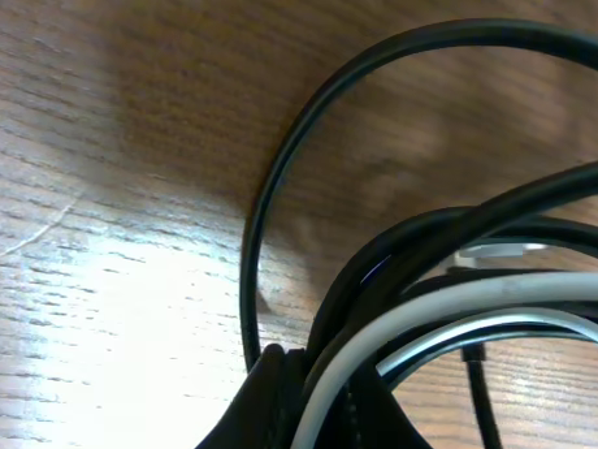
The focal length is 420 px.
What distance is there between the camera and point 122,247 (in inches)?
4.34

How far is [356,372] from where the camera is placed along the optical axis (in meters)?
0.077

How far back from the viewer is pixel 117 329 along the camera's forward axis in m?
0.119

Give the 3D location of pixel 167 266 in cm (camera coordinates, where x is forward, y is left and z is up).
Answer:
(11.5, 3.5, -1.1)

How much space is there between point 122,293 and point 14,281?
25 mm

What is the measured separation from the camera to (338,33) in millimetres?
102

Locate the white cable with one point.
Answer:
(523, 289)

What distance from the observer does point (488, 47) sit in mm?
112

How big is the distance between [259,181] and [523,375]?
0.457 feet

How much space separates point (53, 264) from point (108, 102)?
43mm

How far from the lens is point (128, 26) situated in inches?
3.61

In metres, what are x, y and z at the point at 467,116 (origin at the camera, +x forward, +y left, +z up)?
(0.118, -0.048, 0.031)

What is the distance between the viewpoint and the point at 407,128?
0.378ft

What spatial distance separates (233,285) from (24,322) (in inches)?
2.13

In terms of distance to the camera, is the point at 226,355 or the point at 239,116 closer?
the point at 239,116

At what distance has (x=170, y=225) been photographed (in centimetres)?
11.1

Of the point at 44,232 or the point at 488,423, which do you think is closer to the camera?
the point at 44,232
